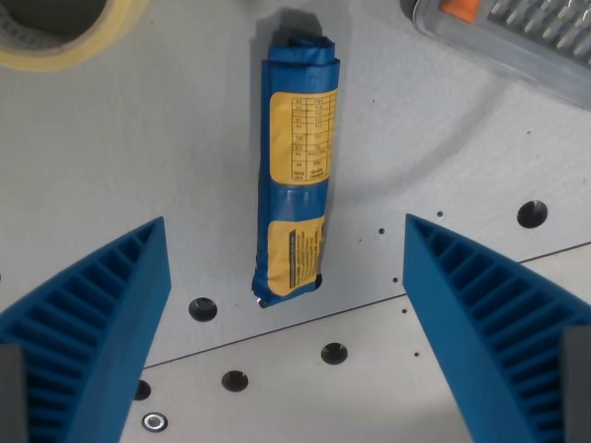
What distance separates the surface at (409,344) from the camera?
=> Estimated at 40.2 cm.
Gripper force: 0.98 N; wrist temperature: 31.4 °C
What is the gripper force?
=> 0.98 N
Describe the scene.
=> A blue packet with yellow printed labels lies on a pale grey surface dotted with dark round holes, between two blue ribbed gripper fingers. Part of a tape roll is at the top left, and a clear case holding metallic pieces and something orange is at the top right.
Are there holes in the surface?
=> Yes, several round ones.
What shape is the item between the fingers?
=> It is long and narrow, roughly like a flattened tube.
